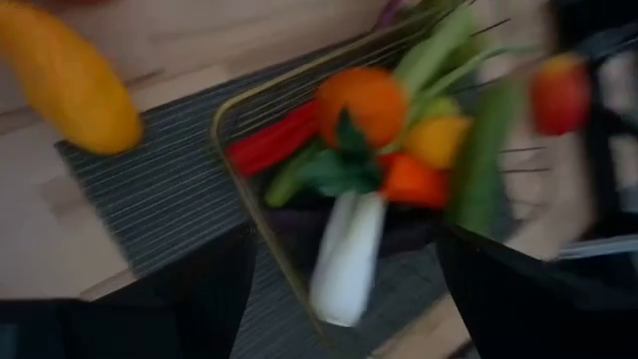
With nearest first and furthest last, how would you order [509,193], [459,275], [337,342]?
1. [459,275]
2. [337,342]
3. [509,193]

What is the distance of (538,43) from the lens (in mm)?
512

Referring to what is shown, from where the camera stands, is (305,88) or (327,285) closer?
(327,285)

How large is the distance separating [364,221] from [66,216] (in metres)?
0.246

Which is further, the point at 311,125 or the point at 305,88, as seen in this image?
the point at 305,88

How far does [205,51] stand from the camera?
0.298 meters

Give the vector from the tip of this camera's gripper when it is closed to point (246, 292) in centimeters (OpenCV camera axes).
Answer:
(-3.2, 1.3, -1.5)

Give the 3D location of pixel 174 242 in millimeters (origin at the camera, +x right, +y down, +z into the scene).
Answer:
(-136, 56, 298)

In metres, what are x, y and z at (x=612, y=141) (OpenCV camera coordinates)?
(0.533, -0.076, 0.583)

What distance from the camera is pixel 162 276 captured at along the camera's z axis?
0.066 meters

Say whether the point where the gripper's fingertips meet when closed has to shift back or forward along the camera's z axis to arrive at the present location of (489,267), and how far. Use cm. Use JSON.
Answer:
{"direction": "back", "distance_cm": 3.0}

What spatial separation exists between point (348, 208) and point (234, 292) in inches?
8.20

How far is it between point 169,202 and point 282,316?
0.169m

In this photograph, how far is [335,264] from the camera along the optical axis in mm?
267

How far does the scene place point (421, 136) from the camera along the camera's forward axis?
11.50 inches

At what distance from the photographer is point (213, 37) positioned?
0.985ft

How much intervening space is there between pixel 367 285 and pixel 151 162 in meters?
0.218

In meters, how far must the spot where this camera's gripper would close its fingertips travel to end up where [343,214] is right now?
0.178

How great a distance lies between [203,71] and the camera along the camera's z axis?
29.9cm

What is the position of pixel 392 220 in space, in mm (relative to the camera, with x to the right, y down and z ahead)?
(71, 38, 322)

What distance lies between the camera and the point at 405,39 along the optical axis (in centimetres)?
36.7

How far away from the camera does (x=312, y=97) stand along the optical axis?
34.7 cm

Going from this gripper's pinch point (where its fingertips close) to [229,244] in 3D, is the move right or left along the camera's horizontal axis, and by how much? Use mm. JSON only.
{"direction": "left", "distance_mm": 34}

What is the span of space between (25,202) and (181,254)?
124 mm

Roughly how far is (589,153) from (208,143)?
0.654 meters

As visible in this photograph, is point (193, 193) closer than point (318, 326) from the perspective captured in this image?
Yes

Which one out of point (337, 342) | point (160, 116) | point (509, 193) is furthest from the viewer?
point (509, 193)
